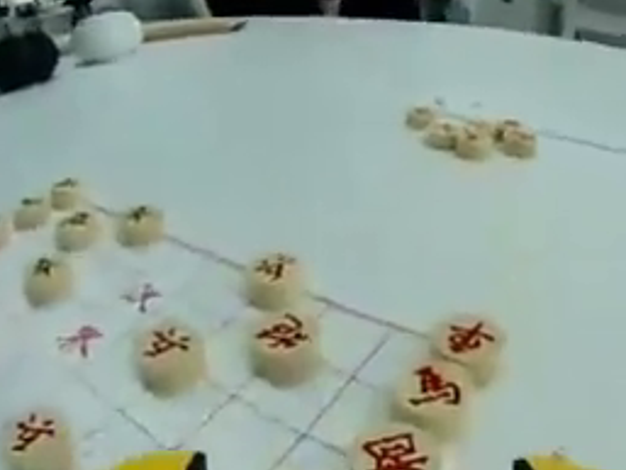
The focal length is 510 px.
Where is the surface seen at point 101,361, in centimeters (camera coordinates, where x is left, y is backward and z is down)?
(8.6, -19.3, 5.1)

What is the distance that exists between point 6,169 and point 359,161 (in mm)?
313

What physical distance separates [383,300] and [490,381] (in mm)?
61

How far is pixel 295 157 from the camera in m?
0.365

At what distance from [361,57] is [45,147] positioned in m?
0.428

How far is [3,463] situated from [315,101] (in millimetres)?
418

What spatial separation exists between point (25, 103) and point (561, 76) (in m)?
0.717

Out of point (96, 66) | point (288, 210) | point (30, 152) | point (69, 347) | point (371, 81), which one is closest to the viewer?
point (69, 347)

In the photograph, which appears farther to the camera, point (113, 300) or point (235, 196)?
point (235, 196)

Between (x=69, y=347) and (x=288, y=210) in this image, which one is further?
(x=288, y=210)

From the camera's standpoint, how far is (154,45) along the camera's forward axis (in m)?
0.948

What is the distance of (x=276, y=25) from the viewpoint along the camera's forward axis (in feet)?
3.358

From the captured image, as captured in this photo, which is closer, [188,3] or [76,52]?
[76,52]

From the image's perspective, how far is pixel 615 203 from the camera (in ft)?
0.898

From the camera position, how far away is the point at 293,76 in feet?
1.927

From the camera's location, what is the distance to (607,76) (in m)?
0.559

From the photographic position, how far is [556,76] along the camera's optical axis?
0.556 meters

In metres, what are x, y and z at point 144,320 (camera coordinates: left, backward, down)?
(0.073, -0.214, 0.037)

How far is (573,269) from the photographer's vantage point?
22.2 cm

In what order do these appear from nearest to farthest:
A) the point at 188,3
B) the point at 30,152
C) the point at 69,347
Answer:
the point at 69,347
the point at 30,152
the point at 188,3

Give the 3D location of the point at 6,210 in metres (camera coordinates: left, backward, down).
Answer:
(0.222, -0.326, -0.016)

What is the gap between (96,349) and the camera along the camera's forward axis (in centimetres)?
19.9

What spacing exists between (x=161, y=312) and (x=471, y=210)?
17.2 cm
